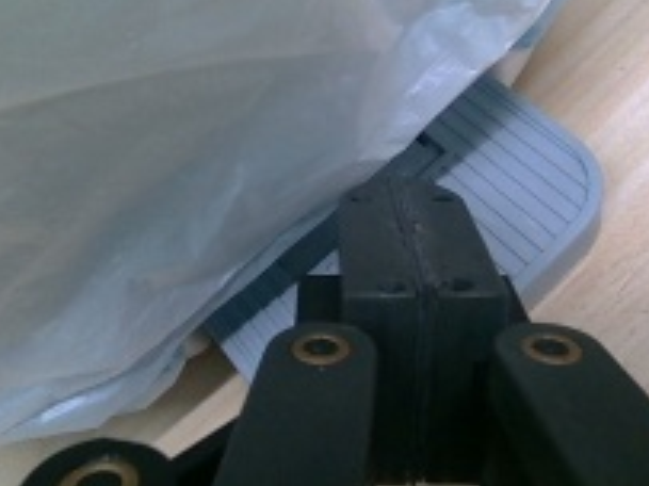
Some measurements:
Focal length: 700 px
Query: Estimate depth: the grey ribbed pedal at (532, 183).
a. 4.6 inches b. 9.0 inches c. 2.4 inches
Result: a. 4.6 inches
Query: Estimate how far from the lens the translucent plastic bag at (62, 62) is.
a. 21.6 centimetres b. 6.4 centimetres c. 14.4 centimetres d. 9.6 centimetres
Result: b. 6.4 centimetres
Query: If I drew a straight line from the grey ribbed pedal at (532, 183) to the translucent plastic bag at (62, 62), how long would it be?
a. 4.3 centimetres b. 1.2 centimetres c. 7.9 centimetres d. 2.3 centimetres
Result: c. 7.9 centimetres
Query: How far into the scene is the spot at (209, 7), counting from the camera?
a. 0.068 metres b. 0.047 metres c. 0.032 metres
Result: a. 0.068 metres
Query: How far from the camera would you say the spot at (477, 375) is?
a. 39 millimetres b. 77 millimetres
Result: b. 77 millimetres
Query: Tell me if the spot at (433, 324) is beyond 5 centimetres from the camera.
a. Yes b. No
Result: a. Yes
